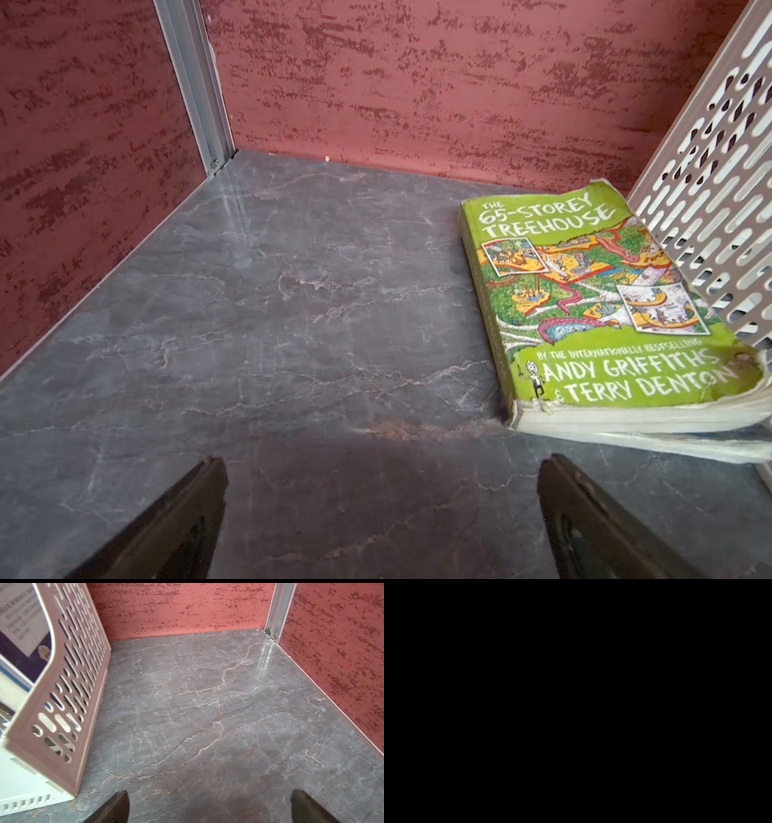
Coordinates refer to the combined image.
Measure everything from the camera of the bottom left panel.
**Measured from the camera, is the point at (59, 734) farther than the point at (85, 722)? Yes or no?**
no

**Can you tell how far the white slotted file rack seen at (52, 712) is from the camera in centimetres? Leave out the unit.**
16.5

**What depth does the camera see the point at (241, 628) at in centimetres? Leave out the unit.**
45.0

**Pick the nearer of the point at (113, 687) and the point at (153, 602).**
point at (113, 687)

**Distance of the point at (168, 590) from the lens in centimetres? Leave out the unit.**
37.2

